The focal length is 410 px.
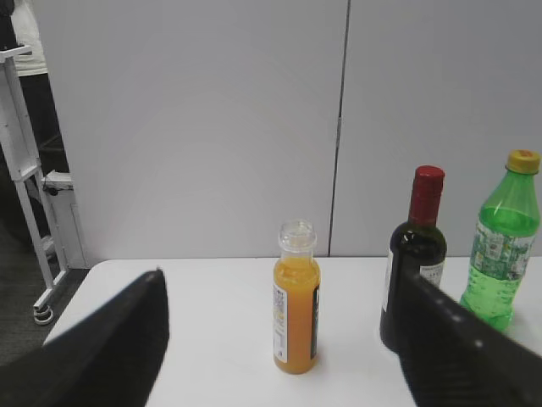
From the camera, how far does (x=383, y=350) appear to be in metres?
0.498

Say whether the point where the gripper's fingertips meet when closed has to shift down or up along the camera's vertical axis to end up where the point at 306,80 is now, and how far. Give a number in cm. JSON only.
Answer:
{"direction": "up", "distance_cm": 17.8}

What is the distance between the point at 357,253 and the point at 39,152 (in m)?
1.356

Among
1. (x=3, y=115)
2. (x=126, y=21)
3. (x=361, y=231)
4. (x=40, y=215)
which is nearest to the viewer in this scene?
(x=126, y=21)

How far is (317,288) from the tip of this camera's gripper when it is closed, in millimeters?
311

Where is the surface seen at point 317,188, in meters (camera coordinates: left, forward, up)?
(-0.065, 0.616, 0.004)

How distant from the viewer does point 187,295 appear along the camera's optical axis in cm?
58.0

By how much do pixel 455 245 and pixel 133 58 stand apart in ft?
1.792

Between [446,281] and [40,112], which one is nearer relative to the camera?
[446,281]

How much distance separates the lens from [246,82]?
0.548m

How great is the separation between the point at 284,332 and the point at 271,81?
0.313m

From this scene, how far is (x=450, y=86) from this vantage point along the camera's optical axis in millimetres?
550

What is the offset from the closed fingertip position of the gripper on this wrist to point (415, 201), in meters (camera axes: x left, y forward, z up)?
(-0.134, 0.280, 0.023)

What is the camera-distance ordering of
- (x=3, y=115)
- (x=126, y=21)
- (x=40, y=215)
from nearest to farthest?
(x=126, y=21)
(x=3, y=115)
(x=40, y=215)

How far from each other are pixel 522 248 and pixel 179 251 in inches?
18.33

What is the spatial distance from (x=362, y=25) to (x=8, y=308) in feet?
5.457

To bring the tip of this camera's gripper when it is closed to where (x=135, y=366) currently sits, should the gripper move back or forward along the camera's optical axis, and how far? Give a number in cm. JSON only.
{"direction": "back", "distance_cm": 2.3}

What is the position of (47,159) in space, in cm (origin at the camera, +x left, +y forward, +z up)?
(83.9, 155.8, 11.8)

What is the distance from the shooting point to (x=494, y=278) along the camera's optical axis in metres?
0.454

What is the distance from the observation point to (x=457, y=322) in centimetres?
8.8

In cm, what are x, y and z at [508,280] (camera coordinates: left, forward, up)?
(-25.1, 44.9, -9.5)

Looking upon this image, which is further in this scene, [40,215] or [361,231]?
[40,215]

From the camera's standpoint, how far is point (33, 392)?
65mm

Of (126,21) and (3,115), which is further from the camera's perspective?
(3,115)

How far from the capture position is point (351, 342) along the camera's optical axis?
509 millimetres

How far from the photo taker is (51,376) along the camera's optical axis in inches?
2.74

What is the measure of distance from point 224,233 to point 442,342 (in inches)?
22.51
